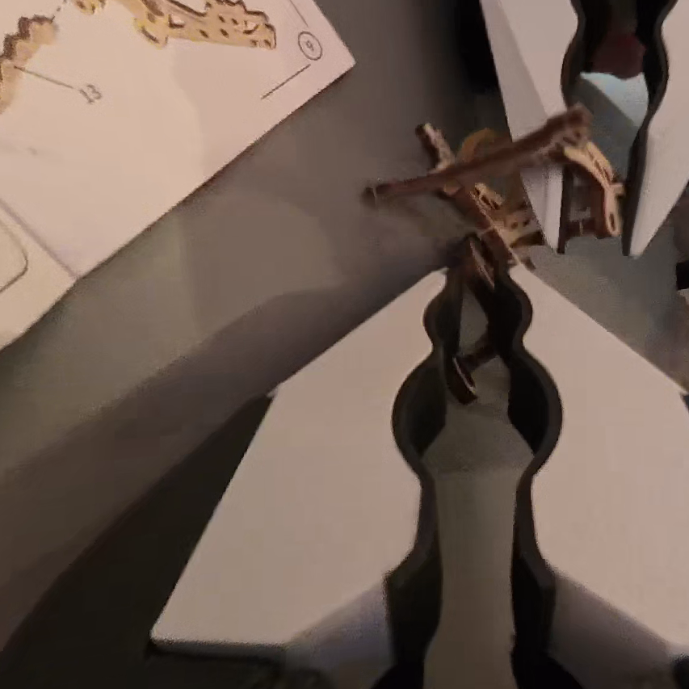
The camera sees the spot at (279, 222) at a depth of 5 inches.
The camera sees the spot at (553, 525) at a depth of 3 inches.
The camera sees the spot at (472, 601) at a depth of 6 inches.
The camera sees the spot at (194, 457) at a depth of 4 inches.
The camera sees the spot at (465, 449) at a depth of 7 inches.
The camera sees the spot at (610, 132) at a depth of 11 inches.
